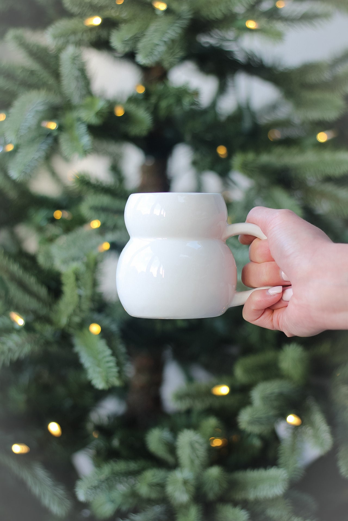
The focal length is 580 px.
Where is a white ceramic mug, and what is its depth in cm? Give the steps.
Location: (179, 257)
Edge pixels: (173, 317), (186, 193)
Size in the image = sqrt((186 - 173)^2 + (317 - 193)^2) = 125 px
Real size: about 9.6 cm
Distance from the camera = focal length * real size / size in the image = 580 * 9.6 / 125 = 44.5 cm
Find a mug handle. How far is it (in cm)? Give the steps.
Location: (244, 231)
Edge pixels: (241, 305), (244, 222)
Size in the image = sqrt((244 - 241)^2 + (305 - 222)^2) = 83 px
Real size: about 6.9 cm
Distance from the camera = focal length * real size / size in the image = 580 * 6.9 / 83 = 48.2 cm
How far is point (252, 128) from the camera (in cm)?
70.0
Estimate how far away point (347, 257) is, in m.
0.442
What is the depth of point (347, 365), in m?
0.633
